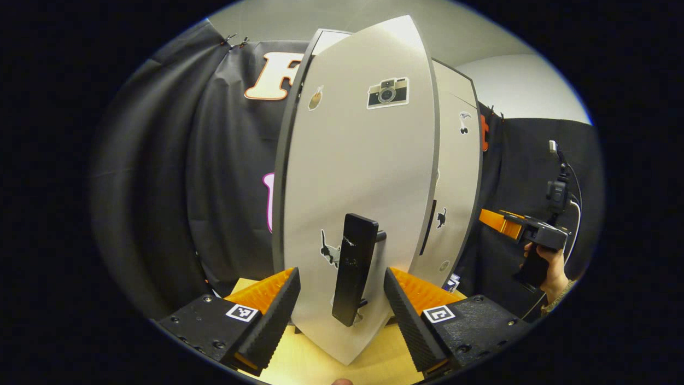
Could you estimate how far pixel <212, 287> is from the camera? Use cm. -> Approximately 51.2 cm.
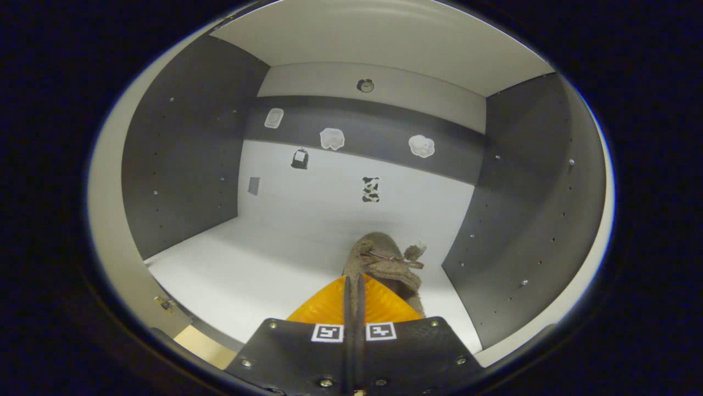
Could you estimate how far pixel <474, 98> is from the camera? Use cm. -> Approximately 23.3 cm.
